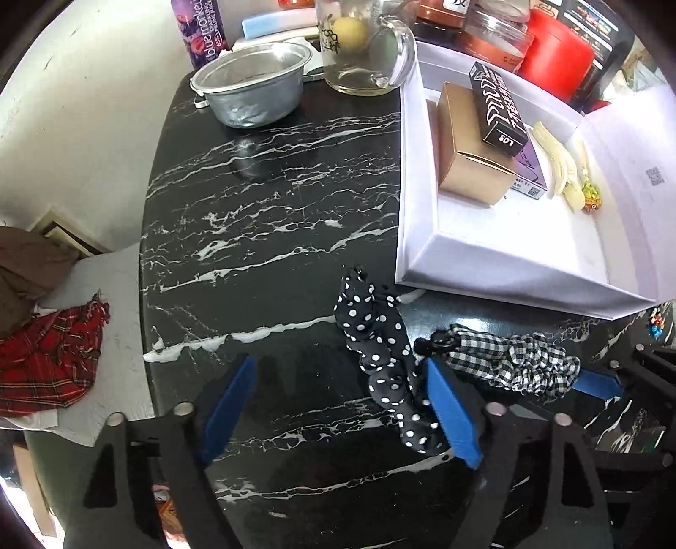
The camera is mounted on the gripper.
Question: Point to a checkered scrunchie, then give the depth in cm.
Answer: (508,363), 11 cm

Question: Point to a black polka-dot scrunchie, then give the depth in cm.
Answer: (379,359), 11 cm

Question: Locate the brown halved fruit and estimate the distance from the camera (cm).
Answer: This image doesn't seem to have a brown halved fruit in it.

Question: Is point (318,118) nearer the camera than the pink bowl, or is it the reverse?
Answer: This image doesn't seem to have a pink bowl in it.

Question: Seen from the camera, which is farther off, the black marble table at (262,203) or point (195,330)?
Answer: The black marble table at (262,203)

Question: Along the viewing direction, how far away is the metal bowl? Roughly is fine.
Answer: 14 cm

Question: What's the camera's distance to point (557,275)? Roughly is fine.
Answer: 9 cm

